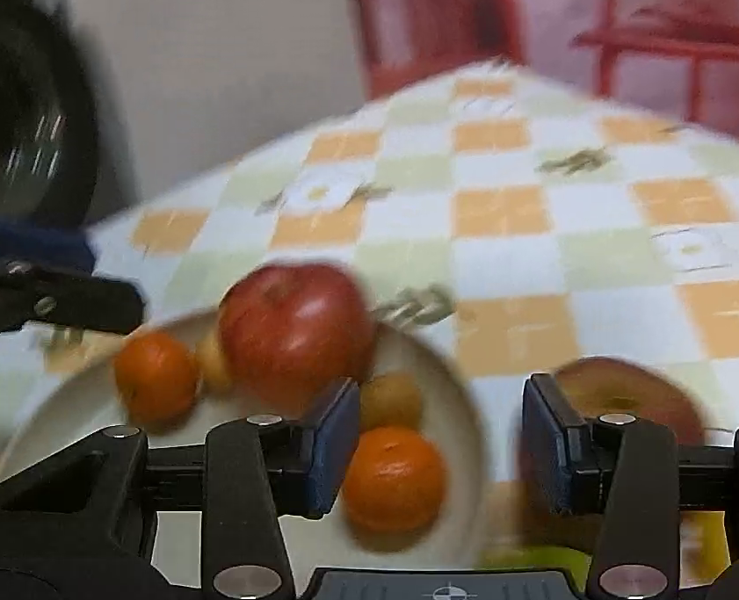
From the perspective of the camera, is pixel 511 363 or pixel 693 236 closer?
pixel 511 363

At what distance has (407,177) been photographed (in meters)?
0.436

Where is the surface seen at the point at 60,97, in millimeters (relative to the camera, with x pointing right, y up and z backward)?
(-588, 361, -1088)

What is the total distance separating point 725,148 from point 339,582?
444mm

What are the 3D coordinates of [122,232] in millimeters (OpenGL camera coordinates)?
(-178, 45, -446)

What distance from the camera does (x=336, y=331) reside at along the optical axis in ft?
0.768

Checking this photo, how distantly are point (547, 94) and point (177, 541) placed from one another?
17.92 inches

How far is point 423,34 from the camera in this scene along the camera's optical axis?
30.77 inches

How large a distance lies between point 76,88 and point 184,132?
0.247m

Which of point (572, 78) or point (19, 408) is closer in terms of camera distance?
point (19, 408)

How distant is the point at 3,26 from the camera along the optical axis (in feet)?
3.070

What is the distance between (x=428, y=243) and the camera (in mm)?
367

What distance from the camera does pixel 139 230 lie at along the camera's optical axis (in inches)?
17.35

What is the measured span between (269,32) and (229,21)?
8.0cm

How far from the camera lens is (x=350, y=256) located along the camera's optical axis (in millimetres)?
371

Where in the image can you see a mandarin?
(395,480)

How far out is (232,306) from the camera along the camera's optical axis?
24.6 cm

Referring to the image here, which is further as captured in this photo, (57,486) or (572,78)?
(572,78)
